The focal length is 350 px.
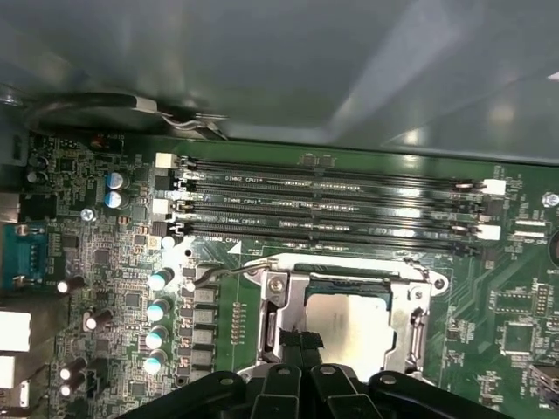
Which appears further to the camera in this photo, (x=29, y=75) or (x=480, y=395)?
(x=480, y=395)

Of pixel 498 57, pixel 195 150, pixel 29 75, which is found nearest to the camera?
pixel 498 57

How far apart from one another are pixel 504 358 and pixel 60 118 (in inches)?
9.48

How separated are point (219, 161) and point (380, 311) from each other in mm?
109

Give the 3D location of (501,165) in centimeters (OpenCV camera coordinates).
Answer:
(11.4, -2.5, 17.4)

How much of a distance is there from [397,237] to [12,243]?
18.7cm

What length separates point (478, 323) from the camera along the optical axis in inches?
7.05

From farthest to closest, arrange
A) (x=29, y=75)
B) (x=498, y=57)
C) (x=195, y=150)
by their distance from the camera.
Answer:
1. (x=195, y=150)
2. (x=29, y=75)
3. (x=498, y=57)

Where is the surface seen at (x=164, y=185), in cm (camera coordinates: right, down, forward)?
(-5.1, -1.3, 15.6)

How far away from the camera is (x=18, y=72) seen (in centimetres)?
9.7

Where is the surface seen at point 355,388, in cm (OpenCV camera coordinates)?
(2.3, 5.2, 10.3)

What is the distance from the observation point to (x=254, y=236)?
0.174m

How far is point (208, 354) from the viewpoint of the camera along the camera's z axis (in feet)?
0.562

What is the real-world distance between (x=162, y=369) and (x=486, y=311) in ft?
0.562

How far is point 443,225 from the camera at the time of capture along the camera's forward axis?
17.2 centimetres

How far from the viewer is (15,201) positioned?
147 millimetres

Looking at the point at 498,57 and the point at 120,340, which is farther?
the point at 120,340

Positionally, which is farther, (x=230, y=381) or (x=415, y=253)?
(x=415, y=253)

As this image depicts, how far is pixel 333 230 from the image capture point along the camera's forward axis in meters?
0.173

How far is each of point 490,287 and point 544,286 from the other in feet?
0.095

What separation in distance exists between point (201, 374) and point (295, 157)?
4.65 inches

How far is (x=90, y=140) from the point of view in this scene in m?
0.156

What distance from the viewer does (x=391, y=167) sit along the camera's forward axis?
0.172m
